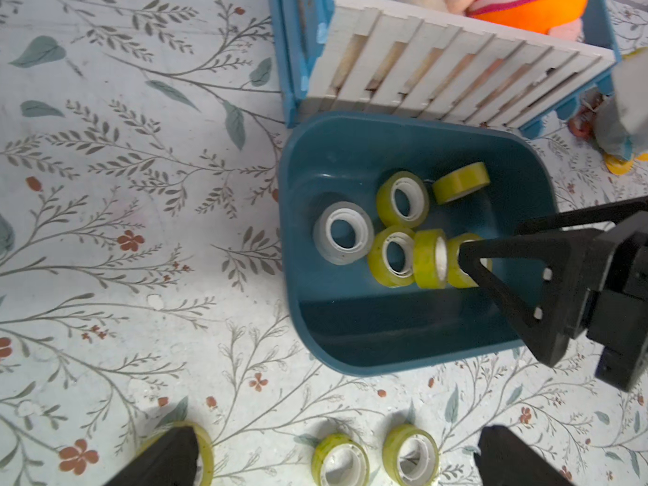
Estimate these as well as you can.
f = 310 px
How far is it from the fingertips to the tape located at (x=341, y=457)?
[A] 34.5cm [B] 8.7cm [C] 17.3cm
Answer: C
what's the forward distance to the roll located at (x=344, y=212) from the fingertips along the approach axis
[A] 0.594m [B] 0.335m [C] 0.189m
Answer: C
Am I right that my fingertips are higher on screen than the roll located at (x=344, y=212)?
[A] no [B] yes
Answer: A
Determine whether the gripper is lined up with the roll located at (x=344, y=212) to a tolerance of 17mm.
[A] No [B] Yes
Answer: B
